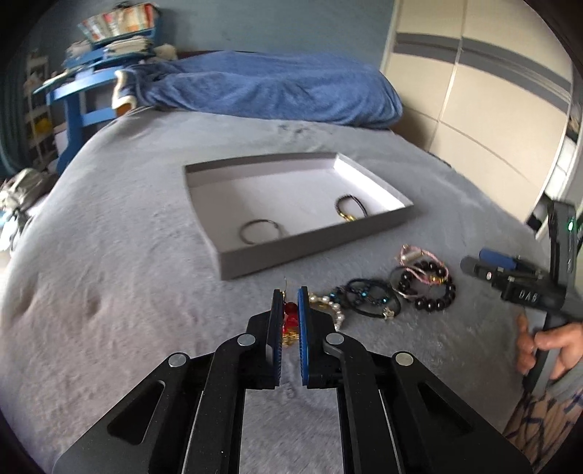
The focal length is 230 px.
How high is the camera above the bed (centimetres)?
Roughly 16.3 centimetres.
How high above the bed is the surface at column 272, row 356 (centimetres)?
Roughly 8.6 centimetres.
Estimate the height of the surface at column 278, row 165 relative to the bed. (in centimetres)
Roughly 1.7 centimetres.
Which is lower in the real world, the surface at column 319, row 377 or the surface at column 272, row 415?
The surface at column 272, row 415.
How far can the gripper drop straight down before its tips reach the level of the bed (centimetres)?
Roughly 5.2 centimetres.
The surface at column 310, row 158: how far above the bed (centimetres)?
Roughly 2.5 centimetres.
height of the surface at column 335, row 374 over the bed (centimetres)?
Roughly 9.2 centimetres.
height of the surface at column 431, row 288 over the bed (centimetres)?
Roughly 0.0 centimetres.
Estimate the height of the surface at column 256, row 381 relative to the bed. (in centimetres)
Roughly 8.7 centimetres.
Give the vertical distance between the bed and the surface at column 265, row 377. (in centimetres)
Roughly 8.9 centimetres.
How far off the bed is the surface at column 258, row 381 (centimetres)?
Roughly 8.7 centimetres.
